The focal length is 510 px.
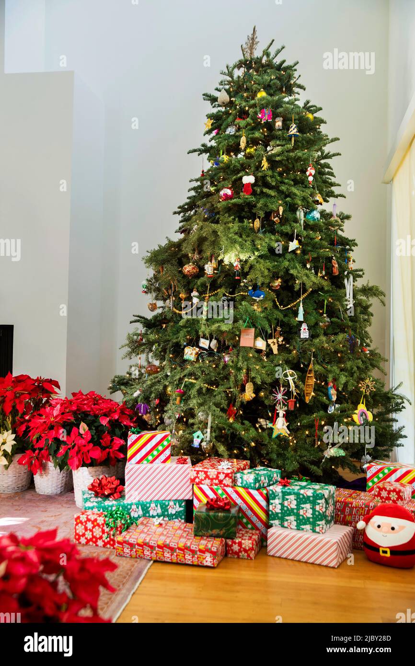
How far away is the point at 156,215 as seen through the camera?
542 cm

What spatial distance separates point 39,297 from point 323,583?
3.68 m

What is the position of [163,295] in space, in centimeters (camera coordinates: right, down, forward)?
(-30, -26, 356)

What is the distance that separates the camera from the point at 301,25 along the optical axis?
5.22m

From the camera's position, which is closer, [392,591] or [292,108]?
[392,591]

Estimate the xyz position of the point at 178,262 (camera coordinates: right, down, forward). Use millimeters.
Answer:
(-199, -486, 3543)

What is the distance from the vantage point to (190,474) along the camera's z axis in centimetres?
273

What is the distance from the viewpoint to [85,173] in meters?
5.12

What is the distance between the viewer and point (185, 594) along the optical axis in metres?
2.04

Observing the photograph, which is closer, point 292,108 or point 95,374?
point 292,108

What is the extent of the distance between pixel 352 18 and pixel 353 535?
4.94m

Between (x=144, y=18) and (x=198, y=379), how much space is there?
4.32 metres

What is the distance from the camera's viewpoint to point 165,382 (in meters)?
3.29

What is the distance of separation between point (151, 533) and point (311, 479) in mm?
1180

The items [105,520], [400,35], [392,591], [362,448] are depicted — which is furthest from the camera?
[400,35]

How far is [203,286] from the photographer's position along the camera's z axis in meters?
3.34

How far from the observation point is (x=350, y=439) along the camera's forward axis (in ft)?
10.2

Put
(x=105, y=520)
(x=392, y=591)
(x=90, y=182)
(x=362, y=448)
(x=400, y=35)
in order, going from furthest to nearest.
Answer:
(x=90, y=182) > (x=400, y=35) > (x=362, y=448) > (x=105, y=520) > (x=392, y=591)

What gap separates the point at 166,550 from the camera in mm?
2363

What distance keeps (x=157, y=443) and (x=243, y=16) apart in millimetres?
4635

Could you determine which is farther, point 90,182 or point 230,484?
point 90,182

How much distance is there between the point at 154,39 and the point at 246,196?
3.30 metres

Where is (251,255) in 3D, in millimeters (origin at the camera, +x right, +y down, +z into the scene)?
(265, -464, 3084)
